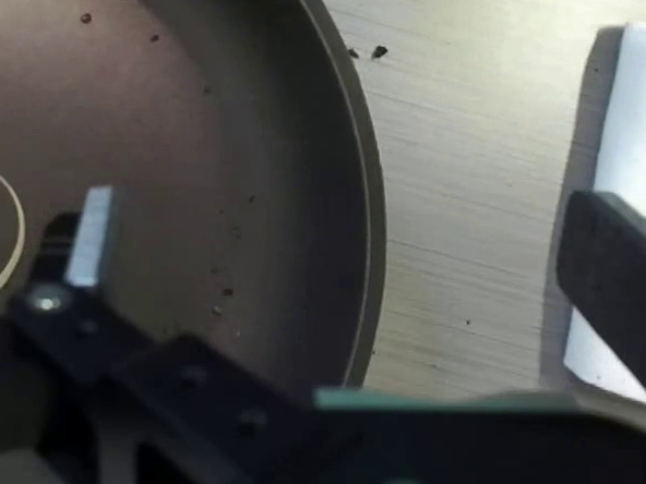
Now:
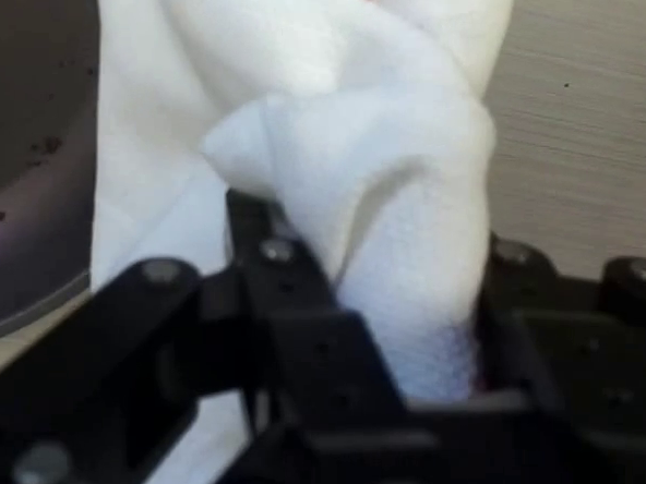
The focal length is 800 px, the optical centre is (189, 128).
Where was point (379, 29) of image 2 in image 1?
out of view
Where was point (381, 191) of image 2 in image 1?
out of view
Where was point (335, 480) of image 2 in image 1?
on the gripper
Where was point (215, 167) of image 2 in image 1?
out of view
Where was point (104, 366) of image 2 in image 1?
on the gripper
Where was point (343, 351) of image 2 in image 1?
on the gripper
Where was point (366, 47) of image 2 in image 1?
out of view
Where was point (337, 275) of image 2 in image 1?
out of view
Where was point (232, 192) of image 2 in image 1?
out of view
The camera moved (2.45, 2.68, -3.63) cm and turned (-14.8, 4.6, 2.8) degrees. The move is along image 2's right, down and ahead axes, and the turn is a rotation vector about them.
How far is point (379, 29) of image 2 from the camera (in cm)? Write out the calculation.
Match in image 1: out of view, so can't triangulate
Estimated depth: about 14.2 cm
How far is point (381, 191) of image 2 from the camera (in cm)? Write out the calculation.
Match in image 1: out of view, so can't triangulate
Estimated depth: about 12.9 cm
